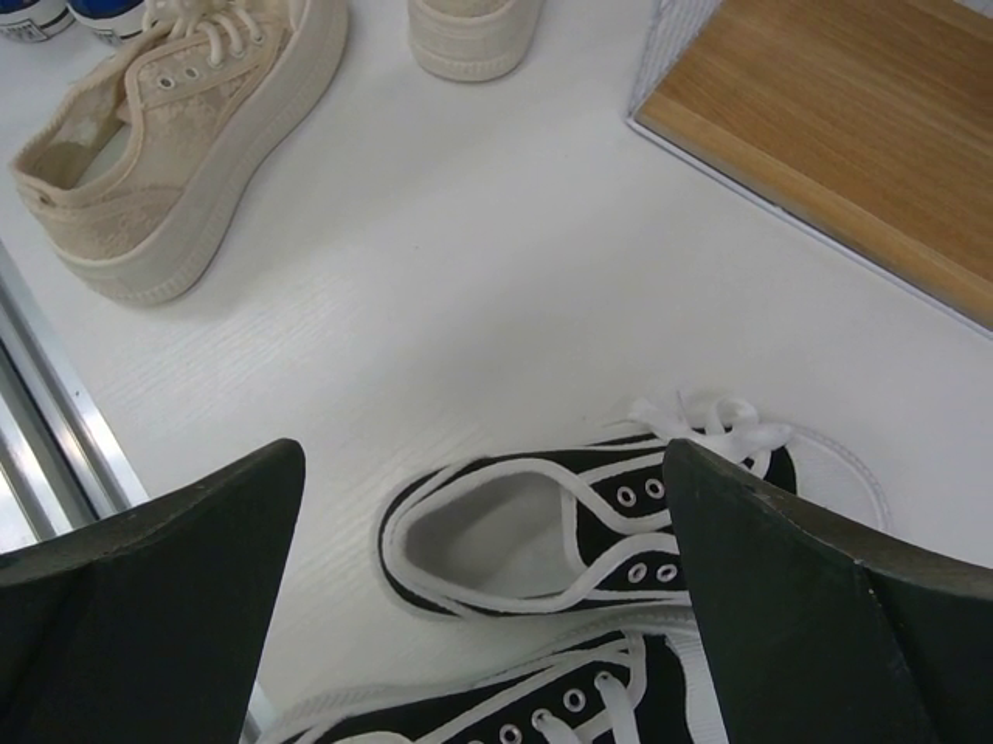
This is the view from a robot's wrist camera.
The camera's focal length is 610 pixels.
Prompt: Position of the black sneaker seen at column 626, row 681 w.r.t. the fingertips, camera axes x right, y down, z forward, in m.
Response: (0.057, 0.105, 0.099)

